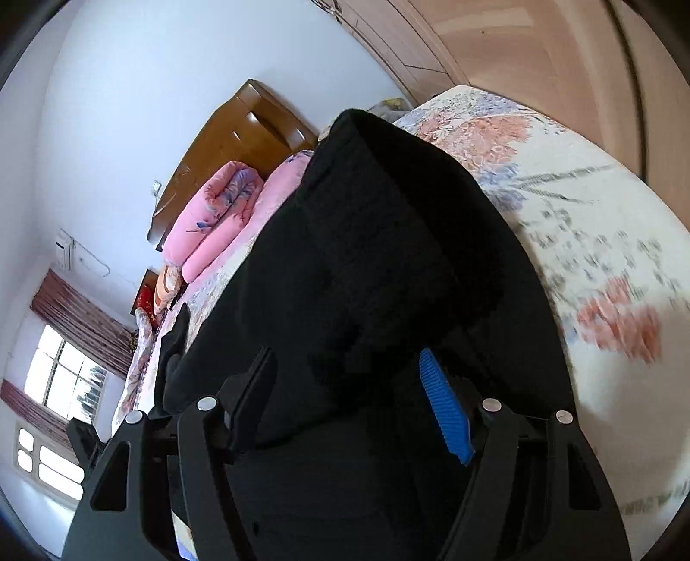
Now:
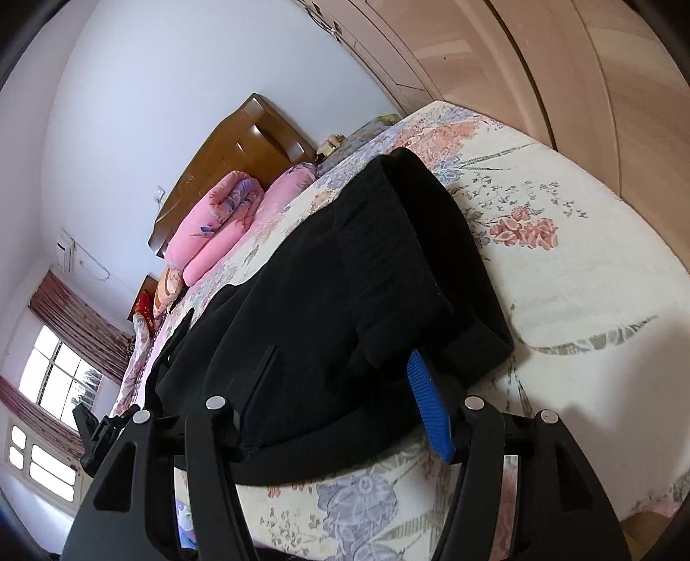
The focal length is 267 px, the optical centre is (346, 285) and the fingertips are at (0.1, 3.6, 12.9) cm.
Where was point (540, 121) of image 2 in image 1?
[629, 132]
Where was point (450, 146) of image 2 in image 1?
[496, 150]
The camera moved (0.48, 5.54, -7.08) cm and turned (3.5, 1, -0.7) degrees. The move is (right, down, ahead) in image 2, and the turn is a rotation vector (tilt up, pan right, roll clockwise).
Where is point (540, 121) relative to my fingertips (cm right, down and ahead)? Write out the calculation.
Same point in image 1: (629, 132)
Lens distortion: too large to triangulate
Depth ≈ 14.2 cm
Right of the camera ≈ 15.8 cm
Down from the camera ≈ -13.3 cm
From the fingertips = (right, down, depth) - fingertips = (15.8, -13.3, 14.2) - (0.1, 3.6, 12.9) = (15.7, -16.9, 1.3) cm
Between the fingers? no
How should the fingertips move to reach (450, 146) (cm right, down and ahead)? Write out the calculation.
Same point in image 1: (496, 150)
Lens distortion: too large to triangulate
Depth ≈ 25.0 cm
Right of the camera ≈ 11.4 cm
Down from the camera ≈ -15.2 cm
From the fingertips = (right, down, depth) - fingertips = (11.4, -15.2, 25.0) - (0.1, 3.6, 12.9) = (11.3, -18.8, 12.1) cm
Between the fingers? no
